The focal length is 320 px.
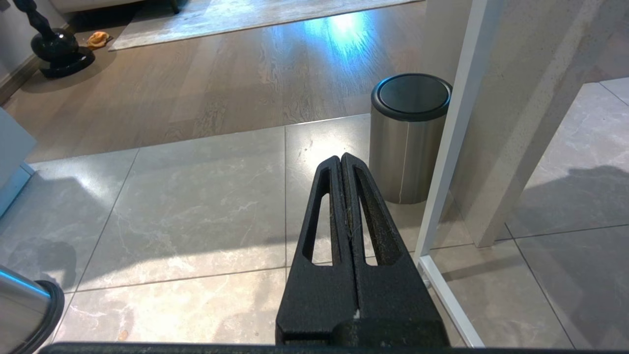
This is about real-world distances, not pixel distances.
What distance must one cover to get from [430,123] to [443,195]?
28.1 cm

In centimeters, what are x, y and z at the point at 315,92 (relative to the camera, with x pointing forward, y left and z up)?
(136.7, 0.6, 38.3)

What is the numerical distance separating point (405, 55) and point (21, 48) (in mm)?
2125

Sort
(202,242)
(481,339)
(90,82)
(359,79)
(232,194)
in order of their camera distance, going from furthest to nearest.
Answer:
(90,82), (359,79), (232,194), (202,242), (481,339)

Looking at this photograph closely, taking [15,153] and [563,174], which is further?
[15,153]

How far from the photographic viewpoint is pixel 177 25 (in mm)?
2040

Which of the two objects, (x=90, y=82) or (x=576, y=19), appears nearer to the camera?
(x=576, y=19)

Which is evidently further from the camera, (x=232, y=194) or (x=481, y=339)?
(x=232, y=194)

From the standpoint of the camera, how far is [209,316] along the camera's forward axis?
2.559 feet

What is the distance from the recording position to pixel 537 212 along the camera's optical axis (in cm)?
87.0

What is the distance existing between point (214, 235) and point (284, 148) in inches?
15.81

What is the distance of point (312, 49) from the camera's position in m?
1.618

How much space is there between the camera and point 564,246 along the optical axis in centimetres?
80.0

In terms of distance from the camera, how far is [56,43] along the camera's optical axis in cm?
170.1

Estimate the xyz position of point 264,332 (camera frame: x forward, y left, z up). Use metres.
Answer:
(0.739, 0.125, -0.358)

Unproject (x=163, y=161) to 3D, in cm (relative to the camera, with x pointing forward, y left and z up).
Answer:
(118.6, 58.0, 7.4)

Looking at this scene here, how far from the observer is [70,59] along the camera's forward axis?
1.768 metres

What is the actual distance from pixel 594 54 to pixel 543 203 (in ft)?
1.866

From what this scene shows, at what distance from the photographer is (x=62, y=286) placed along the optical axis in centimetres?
88.4

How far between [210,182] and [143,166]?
0.310 metres

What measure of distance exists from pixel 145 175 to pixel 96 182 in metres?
0.191

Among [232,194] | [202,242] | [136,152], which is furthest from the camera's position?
[136,152]

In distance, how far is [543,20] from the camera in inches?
18.74
